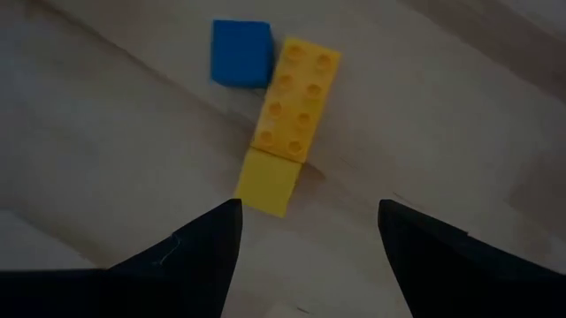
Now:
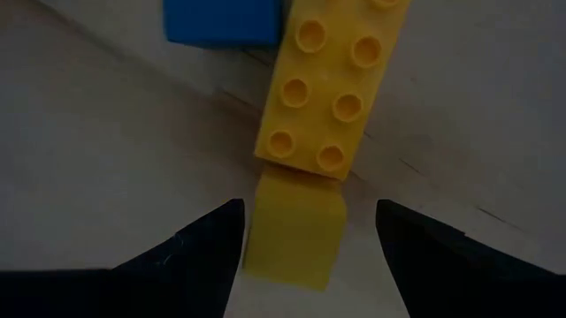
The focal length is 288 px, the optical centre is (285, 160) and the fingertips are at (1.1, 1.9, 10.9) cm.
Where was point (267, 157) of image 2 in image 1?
[258, 146]
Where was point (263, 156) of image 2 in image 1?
[256, 145]
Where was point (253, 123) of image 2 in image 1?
[251, 131]
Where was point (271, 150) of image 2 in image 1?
[261, 141]
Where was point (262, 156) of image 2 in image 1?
[255, 146]
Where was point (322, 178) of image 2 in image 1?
[290, 161]
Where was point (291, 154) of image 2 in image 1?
[272, 144]
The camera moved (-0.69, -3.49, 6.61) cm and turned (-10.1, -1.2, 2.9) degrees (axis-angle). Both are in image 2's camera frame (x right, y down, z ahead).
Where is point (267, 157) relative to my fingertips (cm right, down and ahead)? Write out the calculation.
Match in image 1: (258, 146)
Lens distortion: small
Without the rotation = (258, 146) rotated by (10.1, 1.2, -2.9) degrees = (262, 96)
Disparity in y = 96 − 157 = -61 px
Pixels from centre = 96 − 160 = -64 px
Depth = (focal length × move down − pixels from centre × move ahead) ÷ disparity = (288 × (-3.49) − (-64) × 6.61) ÷ (-61) = (-1005.12 − (-423.04)) ÷ (-61) = -582.08 ÷ (-61) = 9.5 cm
Right of the camera = (x − centre x) × depth ÷ focal length = (267 − 285) × 9.5 ÷ 288 = -0.6 cm
Down from the camera = (y − centre y) × depth ÷ focal length = (157 − 160) × 9.5 ÷ 288 = -0.1 cm
Offset = (right, down, depth) − fingertips = (-0.6, -0.1, 9.5) − (1.1, 1.9, 10.9) = (-1.7, -2.0, -1.4) cm
Is that point where the fingertips would close? no
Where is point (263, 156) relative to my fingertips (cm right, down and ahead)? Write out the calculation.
Match in image 1: (256, 145)
Lens distortion: small
Without the rotation = (256, 145) rotated by (10.1, 1.2, -2.9) degrees = (259, 95)
Disparity in y = 95 − 156 = -61 px
Pixels from centre = 95 − 160 = -65 px
Depth = (focal length × move down − pixels from centre × move ahead) ÷ disparity = (288 × (-3.49) − (-65) × 6.61) ÷ (-61) = (-1005.12 − (-429.65)) ÷ (-61) = -575.47 ÷ (-61) = 9.4 cm
Right of the camera = (x − centre x) × depth ÷ focal length = (263 − 285) × 9.4 ÷ 288 = -0.7 cm
Down from the camera = (y − centre y) × depth ÷ focal length = (156 − 160) × 9.4 ÷ 288 = -0.1 cm
Offset = (right, down, depth) − fingertips = (-0.7, -0.1, 9.4) − (1.1, 1.9, 10.9) = (-1.8, -2.0, -1.5) cm
Is that point where the fingertips would close? no
